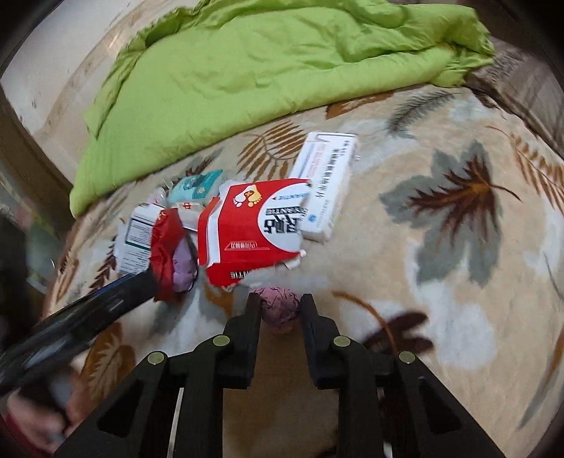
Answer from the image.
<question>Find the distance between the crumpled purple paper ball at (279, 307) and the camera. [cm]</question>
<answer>12.2 cm</answer>
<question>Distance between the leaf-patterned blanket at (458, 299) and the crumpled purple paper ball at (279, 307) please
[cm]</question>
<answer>11.5 cm</answer>
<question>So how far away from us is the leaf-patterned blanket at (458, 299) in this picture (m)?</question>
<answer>0.097 m</answer>
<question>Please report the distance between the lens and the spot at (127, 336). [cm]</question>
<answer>17.8 cm</answer>
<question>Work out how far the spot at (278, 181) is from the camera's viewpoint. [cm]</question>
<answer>16.8 cm</answer>
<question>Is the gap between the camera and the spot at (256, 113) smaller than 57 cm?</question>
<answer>Yes</answer>
